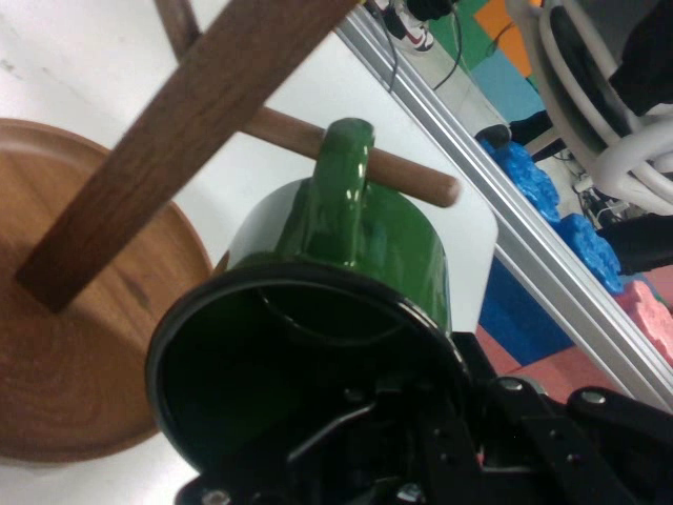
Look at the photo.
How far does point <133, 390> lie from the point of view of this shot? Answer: 268mm
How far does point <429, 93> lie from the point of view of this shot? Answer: 822mm
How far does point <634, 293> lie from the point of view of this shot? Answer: 996mm
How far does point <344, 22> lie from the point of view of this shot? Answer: 777mm
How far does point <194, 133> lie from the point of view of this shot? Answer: 193mm
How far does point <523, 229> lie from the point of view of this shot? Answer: 838mm
